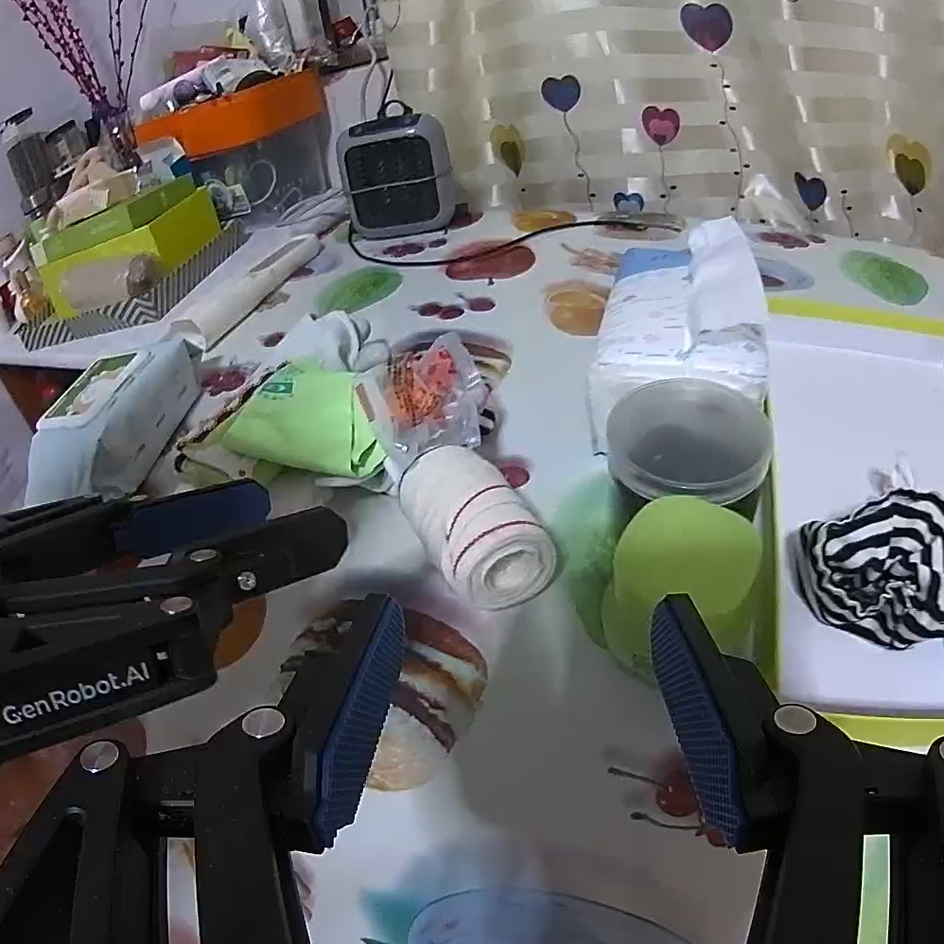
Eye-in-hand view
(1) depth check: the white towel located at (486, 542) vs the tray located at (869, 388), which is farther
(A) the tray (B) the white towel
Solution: A
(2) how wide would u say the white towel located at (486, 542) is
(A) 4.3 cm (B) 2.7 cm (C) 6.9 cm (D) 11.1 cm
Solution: A
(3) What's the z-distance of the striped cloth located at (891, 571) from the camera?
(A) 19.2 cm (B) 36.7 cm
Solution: A
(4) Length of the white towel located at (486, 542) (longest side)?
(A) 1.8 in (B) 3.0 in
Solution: B
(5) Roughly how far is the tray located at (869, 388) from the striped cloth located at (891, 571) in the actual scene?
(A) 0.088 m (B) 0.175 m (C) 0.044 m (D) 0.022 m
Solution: B
